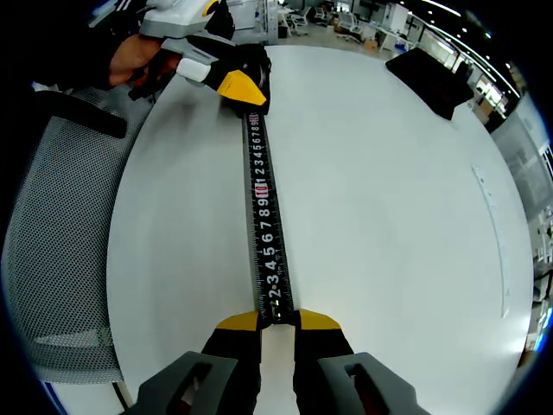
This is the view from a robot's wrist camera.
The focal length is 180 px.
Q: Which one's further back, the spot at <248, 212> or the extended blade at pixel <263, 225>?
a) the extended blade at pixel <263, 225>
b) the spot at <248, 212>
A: b
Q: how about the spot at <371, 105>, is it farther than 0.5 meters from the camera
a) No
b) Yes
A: a
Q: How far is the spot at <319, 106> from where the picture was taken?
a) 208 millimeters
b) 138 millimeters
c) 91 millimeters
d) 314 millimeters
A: a
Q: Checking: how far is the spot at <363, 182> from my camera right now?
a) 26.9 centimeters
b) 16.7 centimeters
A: b
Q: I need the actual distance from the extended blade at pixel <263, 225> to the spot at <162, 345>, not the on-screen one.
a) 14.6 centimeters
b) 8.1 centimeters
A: a
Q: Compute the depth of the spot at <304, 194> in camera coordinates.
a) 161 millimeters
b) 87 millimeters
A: a
